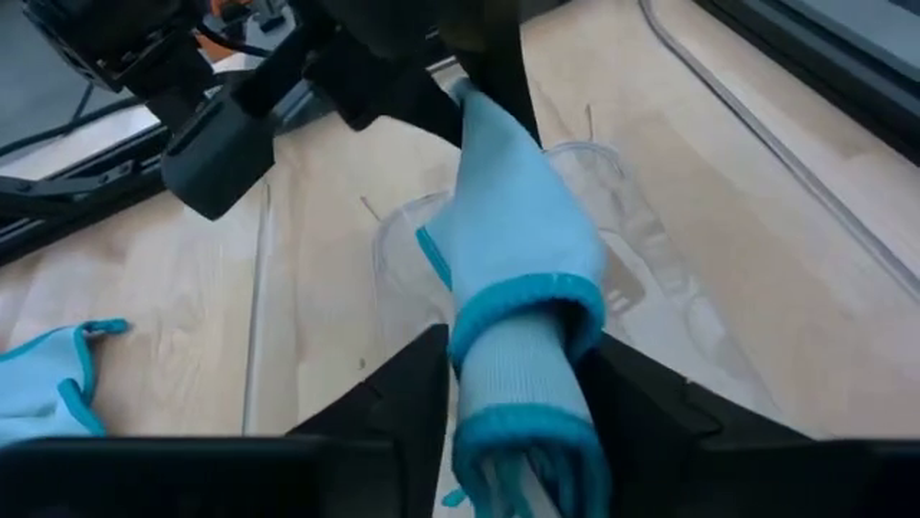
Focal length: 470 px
Vertically, in the gripper's view, how far is the light blue towel at (46, 367) from the jaws' center line? In cm, please.

10.6 cm down in the tool frame.

Along the line the hand is pointing, how far ahead of the fingertips does the light blue towel at (46, 367) lie? In cm, please.

Still 14.8 cm.

For the next grasp on the light blue towel at (46, 367), shift left or shift right?

Left!

